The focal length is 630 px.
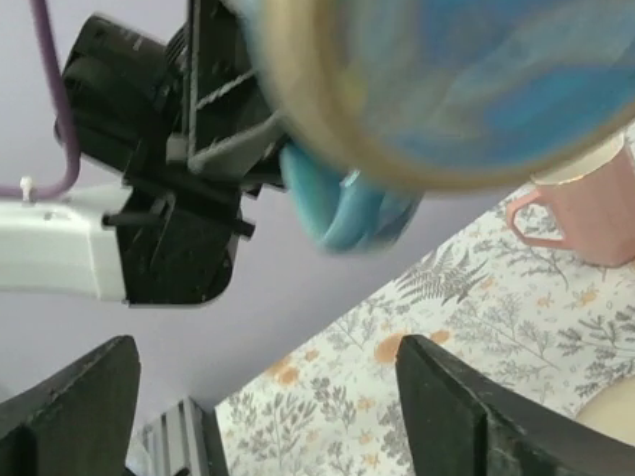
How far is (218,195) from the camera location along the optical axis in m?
0.342

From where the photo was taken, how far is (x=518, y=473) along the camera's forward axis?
0.077 m

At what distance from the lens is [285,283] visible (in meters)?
0.819

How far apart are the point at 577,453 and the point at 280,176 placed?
0.587ft

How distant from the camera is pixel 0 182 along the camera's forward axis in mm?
694

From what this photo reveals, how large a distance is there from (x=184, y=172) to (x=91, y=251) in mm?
73

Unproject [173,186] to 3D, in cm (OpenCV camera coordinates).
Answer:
(-7.8, -2.8, 33.6)

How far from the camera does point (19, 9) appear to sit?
646 mm

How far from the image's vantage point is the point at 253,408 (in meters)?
0.738

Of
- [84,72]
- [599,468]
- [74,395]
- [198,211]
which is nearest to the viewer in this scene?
[599,468]

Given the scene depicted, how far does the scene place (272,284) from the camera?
816 millimetres

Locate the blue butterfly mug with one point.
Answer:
(489, 35)

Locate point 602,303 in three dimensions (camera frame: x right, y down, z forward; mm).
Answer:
(253, 59, 574)

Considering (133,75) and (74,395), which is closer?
(74,395)

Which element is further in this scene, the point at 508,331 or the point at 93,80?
the point at 508,331

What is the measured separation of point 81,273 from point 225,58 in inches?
7.14

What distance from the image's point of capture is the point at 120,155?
329 millimetres

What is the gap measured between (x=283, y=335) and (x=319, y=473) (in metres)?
0.276
